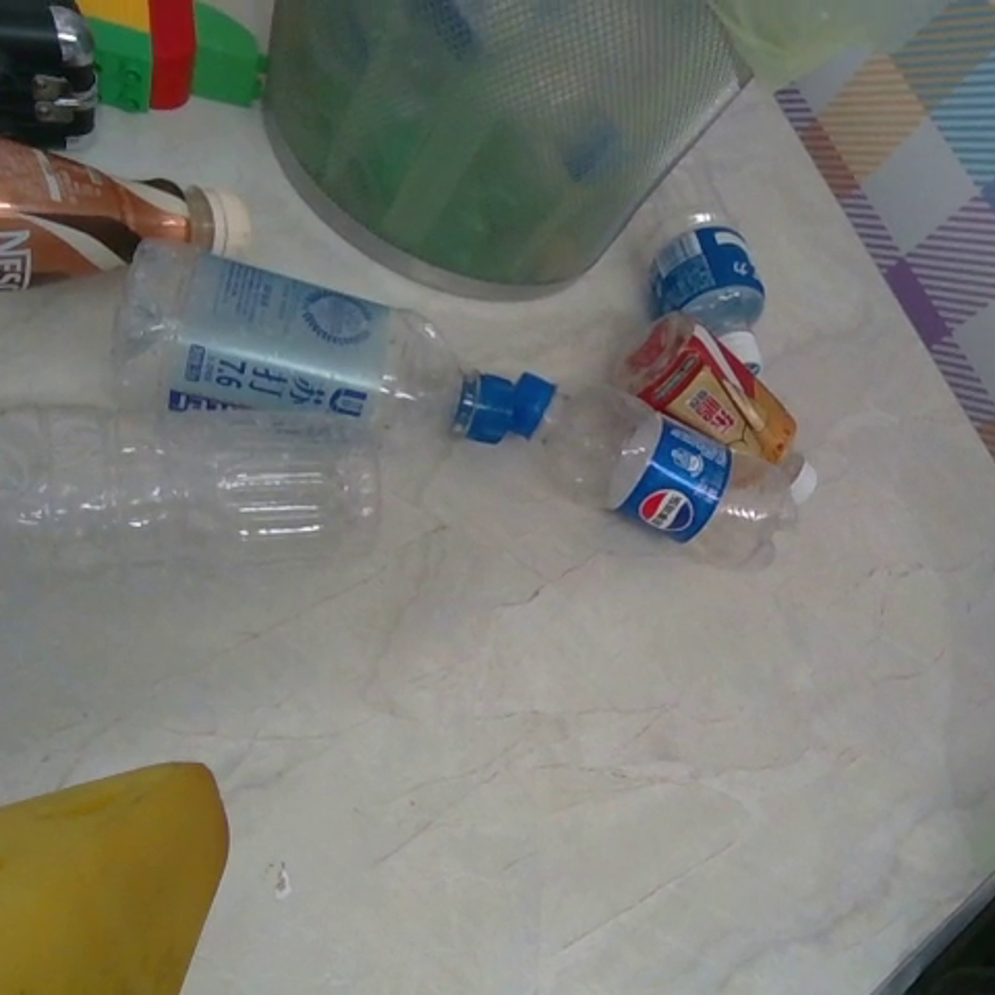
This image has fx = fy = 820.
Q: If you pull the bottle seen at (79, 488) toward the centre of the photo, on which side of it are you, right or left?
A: Right.
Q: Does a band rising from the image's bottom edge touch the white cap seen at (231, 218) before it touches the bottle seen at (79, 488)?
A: No.
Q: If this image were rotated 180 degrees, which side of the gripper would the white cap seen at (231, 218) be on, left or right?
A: Right.
